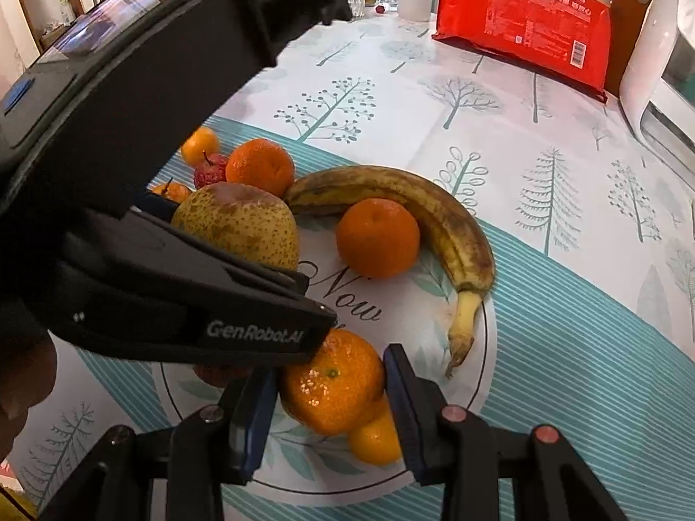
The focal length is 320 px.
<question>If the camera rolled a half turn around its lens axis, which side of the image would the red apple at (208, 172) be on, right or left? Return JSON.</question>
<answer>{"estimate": "right"}</answer>
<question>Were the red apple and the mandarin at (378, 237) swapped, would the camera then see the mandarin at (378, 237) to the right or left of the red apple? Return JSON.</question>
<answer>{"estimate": "left"}</answer>
